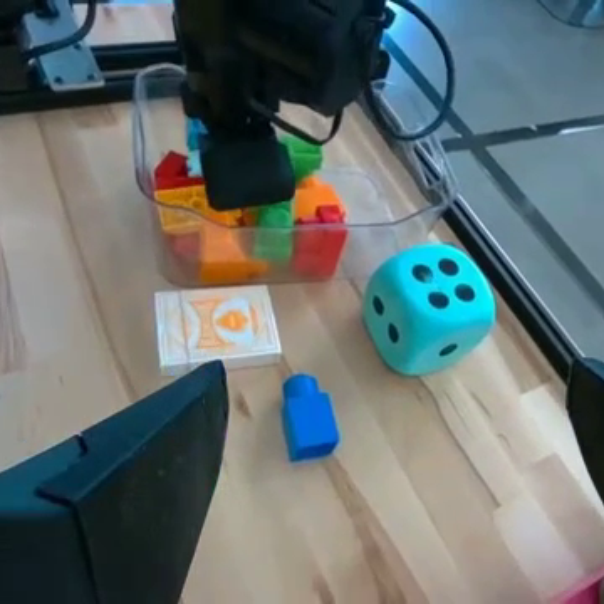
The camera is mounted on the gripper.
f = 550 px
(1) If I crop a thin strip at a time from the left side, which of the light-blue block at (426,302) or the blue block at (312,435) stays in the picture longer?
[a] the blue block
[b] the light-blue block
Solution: [b] the light-blue block
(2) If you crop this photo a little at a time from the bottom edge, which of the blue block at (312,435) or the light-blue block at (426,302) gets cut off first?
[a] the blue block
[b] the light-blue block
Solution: [a] the blue block
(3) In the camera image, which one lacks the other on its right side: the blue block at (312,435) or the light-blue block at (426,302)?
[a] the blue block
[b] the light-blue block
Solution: [b] the light-blue block
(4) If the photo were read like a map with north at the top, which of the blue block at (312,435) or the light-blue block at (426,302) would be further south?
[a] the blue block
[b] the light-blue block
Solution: [a] the blue block
